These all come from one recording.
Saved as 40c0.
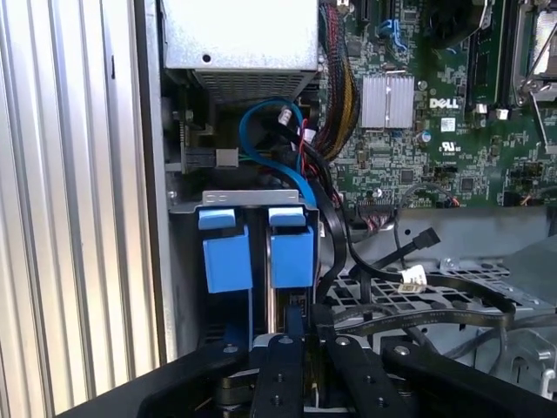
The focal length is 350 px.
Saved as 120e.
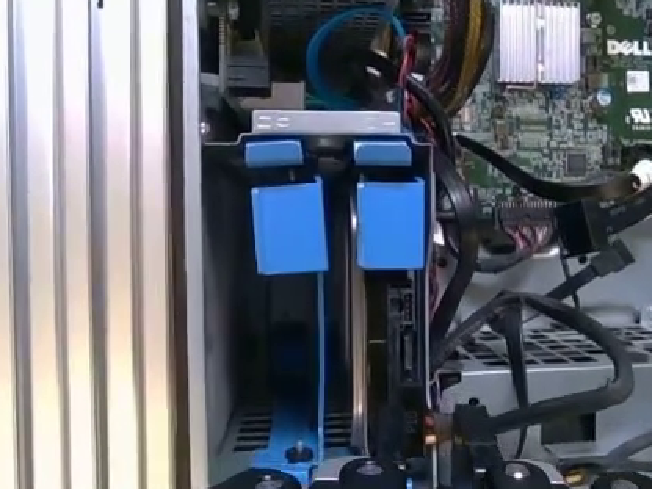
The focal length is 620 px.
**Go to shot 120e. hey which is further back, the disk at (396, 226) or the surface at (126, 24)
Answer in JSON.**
{"result": "surface at (126, 24)"}

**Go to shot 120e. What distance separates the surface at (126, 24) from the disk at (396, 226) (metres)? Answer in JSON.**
{"result_m": 0.225}

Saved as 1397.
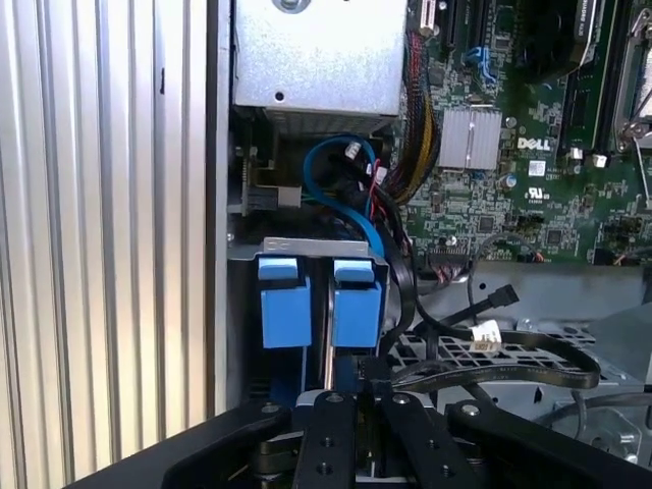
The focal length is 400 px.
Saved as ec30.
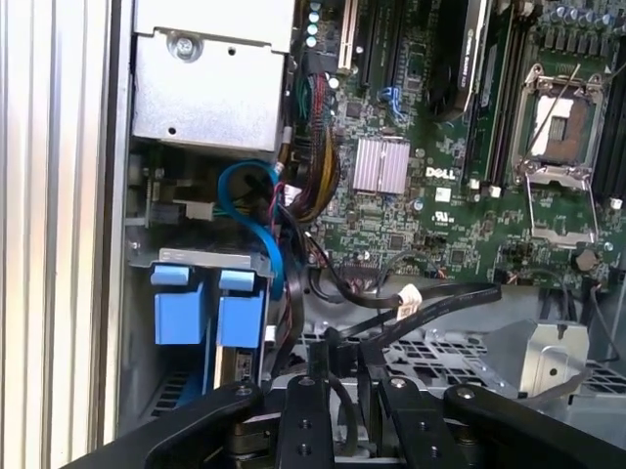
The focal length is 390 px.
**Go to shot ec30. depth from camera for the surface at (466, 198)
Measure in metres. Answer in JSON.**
{"result_m": 0.335}

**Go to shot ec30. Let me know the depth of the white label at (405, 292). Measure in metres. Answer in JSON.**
{"result_m": 0.217}

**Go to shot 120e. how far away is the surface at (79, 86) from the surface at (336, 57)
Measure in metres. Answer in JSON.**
{"result_m": 0.153}

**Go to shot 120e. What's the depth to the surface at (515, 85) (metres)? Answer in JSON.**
{"result_m": 0.316}

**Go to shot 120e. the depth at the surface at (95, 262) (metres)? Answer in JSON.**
{"result_m": 0.338}

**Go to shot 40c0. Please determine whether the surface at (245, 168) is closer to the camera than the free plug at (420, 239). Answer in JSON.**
{"result": true}

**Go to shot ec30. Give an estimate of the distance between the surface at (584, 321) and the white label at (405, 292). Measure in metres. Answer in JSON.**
{"result_m": 0.258}

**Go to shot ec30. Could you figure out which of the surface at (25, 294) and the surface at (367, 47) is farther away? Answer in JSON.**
{"result": "surface at (367, 47)"}

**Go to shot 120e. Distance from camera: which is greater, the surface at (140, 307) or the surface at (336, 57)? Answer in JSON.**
{"result": "surface at (140, 307)"}

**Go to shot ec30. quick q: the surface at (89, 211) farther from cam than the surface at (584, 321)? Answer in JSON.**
{"result": false}

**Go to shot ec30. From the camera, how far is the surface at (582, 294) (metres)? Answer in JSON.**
{"result_m": 0.360}

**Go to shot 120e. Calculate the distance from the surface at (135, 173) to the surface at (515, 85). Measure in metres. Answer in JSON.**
{"result_m": 0.205}

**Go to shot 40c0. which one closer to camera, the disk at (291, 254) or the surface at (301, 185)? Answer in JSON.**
{"result": "disk at (291, 254)"}

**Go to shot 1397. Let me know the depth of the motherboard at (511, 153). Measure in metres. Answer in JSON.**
{"result_m": 0.301}

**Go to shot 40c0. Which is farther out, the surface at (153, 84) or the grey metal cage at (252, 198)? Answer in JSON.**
{"result": "grey metal cage at (252, 198)"}

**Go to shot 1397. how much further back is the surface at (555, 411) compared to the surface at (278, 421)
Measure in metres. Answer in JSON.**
{"result_m": 0.136}

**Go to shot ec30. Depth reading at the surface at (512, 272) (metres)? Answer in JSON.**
{"result_m": 0.346}

